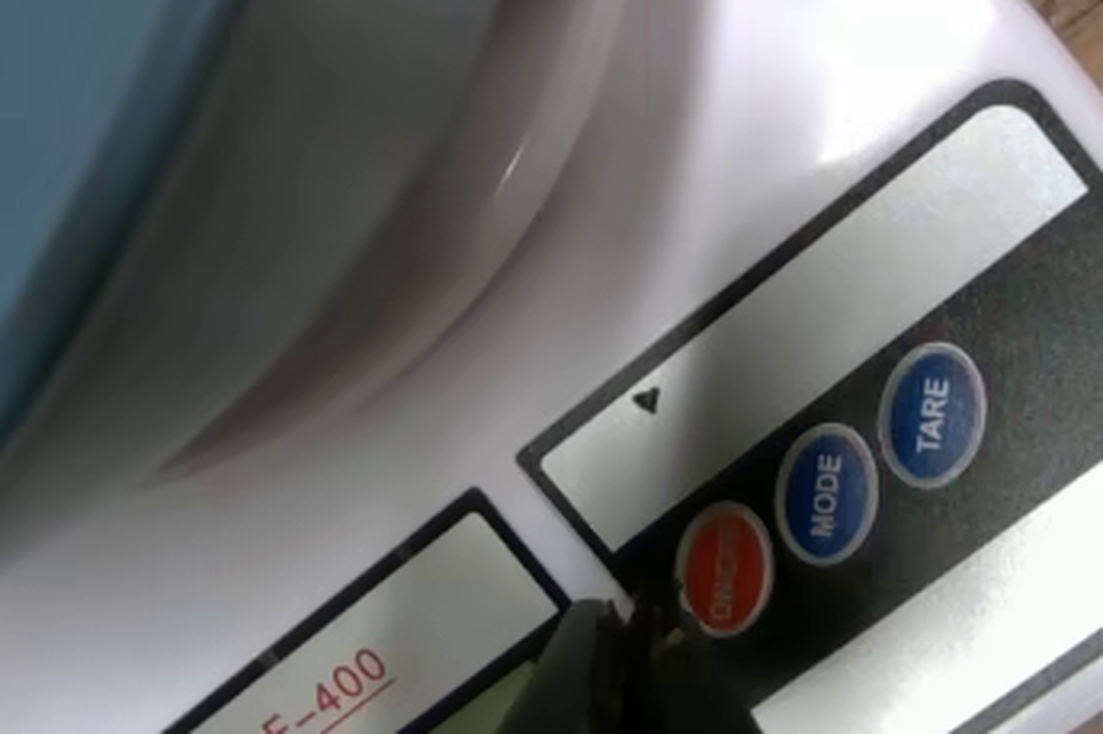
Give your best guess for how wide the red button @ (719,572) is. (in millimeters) I'd estimate 10 millimeters.
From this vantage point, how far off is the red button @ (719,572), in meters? About 0.116 meters.
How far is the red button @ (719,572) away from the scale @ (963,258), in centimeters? Straight line: 4.4 centimeters.
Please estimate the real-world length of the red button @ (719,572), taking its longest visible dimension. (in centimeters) Best guess, 1.5 centimeters.
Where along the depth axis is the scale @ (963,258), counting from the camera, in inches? 4.3 inches or so.
